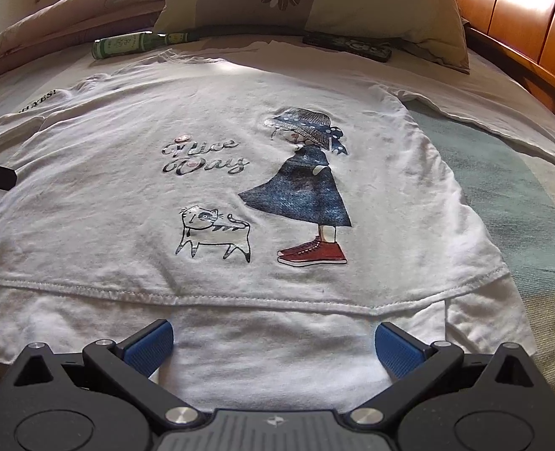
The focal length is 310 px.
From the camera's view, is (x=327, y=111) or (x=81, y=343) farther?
(x=327, y=111)

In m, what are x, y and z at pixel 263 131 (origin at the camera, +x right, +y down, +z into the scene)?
(-0.013, -0.085, 0.272)

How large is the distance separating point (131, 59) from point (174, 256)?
1.756 ft

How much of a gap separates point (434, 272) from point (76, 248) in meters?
0.230

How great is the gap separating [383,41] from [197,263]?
1.997 ft

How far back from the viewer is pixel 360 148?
0.853 ft

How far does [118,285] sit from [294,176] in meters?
0.142

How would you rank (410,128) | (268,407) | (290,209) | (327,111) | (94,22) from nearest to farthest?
(268,407) → (290,209) → (410,128) → (327,111) → (94,22)

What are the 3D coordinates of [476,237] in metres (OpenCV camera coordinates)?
(0.129, 0.005, 0.174)

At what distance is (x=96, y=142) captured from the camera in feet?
0.880

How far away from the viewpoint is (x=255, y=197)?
0.694 ft

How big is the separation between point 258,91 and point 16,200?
0.918ft

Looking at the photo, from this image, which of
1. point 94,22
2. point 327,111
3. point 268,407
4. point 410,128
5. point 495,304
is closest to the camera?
point 268,407

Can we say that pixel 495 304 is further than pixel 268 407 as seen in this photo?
Yes

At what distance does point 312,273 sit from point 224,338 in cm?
6.0

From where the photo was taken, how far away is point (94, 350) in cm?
7.6

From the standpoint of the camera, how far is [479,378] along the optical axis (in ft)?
0.199

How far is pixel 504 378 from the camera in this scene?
0.220 feet

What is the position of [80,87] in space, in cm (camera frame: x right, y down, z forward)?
(-33.0, -24.2, 41.7)

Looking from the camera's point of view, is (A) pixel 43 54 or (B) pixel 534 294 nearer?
(B) pixel 534 294

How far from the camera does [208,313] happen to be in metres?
0.152

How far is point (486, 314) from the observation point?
0.145 meters

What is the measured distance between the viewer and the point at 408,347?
0.099m
